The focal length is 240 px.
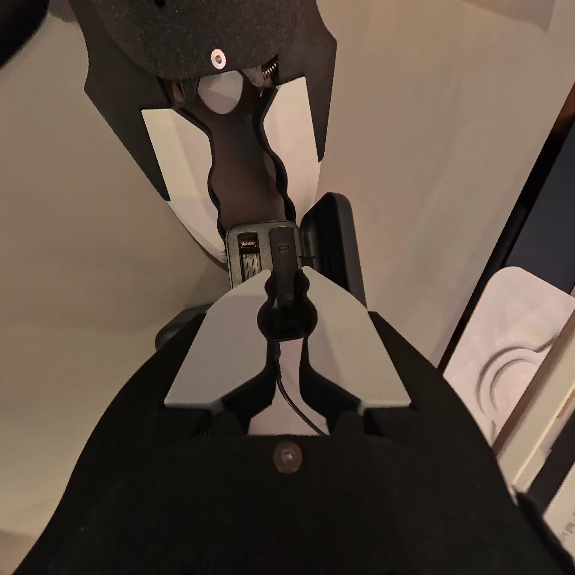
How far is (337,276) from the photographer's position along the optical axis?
133 mm

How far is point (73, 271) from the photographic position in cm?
18.3

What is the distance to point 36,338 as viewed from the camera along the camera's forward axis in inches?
7.28

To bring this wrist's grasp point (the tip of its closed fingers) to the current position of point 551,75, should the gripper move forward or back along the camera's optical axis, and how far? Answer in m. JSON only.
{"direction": "forward", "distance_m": 0.082}

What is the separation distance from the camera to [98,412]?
20.0cm

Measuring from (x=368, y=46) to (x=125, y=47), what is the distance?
0.20 meters

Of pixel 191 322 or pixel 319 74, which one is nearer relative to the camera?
pixel 191 322

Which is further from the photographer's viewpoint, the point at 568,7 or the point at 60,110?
the point at 568,7

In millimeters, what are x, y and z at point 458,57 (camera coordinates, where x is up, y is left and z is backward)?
(200, -148, -209)

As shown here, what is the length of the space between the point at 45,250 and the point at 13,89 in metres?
0.11

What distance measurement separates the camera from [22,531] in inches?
7.91

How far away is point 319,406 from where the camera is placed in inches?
2.87

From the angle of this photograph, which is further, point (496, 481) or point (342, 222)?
point (342, 222)

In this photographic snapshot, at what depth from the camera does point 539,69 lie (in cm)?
22.3

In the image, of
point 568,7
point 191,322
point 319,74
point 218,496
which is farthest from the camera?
point 568,7

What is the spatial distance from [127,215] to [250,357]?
17.4 cm

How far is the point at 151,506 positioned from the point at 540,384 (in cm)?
20.3

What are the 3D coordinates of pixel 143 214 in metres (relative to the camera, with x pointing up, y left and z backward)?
(0.056, 0.112, -0.186)

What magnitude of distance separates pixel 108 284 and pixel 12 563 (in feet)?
0.83

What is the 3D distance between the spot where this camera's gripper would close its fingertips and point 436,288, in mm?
174

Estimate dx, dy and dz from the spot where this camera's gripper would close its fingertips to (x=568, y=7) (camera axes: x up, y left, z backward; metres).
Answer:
(0.246, -0.255, -0.075)

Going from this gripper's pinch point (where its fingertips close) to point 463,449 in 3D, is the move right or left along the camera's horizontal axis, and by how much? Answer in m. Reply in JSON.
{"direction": "right", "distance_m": 0.039}

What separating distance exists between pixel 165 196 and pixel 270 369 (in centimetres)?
10.9

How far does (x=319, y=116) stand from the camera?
4.83 inches

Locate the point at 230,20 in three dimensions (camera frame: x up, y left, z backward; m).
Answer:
(0.101, 0.021, -0.091)

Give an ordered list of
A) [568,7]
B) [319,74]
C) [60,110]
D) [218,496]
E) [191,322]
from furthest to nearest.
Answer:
[568,7]
[60,110]
[319,74]
[191,322]
[218,496]

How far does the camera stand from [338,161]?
205 mm
